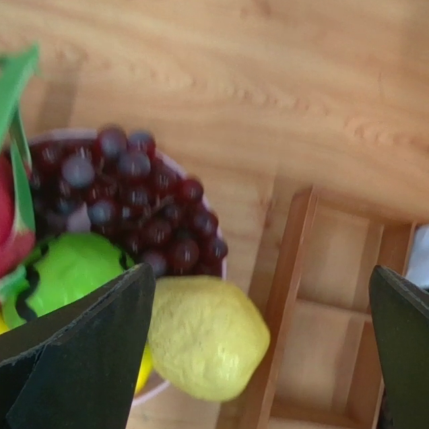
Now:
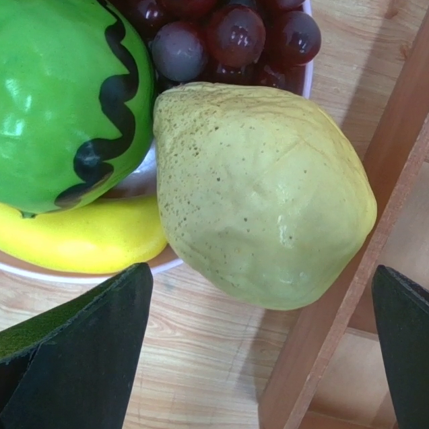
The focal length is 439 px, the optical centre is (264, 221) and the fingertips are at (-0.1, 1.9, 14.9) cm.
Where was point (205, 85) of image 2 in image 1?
[170, 278]
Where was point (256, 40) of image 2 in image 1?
[194, 255]
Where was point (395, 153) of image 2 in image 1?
[280, 303]
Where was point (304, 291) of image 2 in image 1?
[235, 381]
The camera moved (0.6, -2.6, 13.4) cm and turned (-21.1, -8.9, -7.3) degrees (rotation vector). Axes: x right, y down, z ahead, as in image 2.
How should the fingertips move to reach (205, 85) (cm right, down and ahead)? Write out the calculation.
In image 1: (170, 278)
Lens distortion: small
With the camera's turn undone = (170, 278) rotated by (21.1, 8.9, 7.3) degrees = (243, 106)
Shift in x = 243 − 205 = 38 px
Pixels from centre = 243 − 264 = -21 px
Depth = (focal length × move right − pixels from centre × move ahead) / shift = (439 × 0.6 − (-21) × 13.4) / 38 = (263.4 − (-281.4)) / 38 = 544.8 / 38 = 14.3 cm
Right of the camera = (x − centre x) × depth / focal length = (205 − 264) × 14.3 / 439 = -1.9 cm
Down from the camera = (y − centre y) × depth / focal length = (85 − 221) × 14.3 / 439 = -4.4 cm
Offset = (right, down, depth) − fingertips = (-1.9, -4.4, 14.3) − (-0.1, 1.9, 14.9) = (-1.8, -6.3, -0.6) cm
Would closing now pinch that exact spot? no
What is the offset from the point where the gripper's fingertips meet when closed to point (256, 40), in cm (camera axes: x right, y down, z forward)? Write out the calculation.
In image 1: (194, 255)
Lens distortion: small
With the camera's turn undone = (194, 255) rotated by (21.1, 8.9, 7.3) degrees = (269, 85)
Shift in y = 85 − 40 = 45 px
Pixels from centre = 85 − 221 = -136 px
Depth = (focal length × move down − pixels from centre × move ahead) / shift = (439 × (-2.6) − (-136) × 13.4) / 45 = (-1141.4 − (-1822.4)) / 45 = 681 / 45 = 15.1 cm
Right of the camera = (x − centre x) × depth / focal length = (256 − 264) × 15.1 / 439 = -0.3 cm
Down from the camera = (y − centre y) × depth / focal length = (40 − 221) × 15.1 / 439 = -6.2 cm
Offset = (right, down, depth) − fingertips = (-0.3, -6.2, 15.1) − (-0.1, 1.9, 14.9) = (-0.2, -8.1, 0.2) cm
Would closing now pinch that exact spot? no
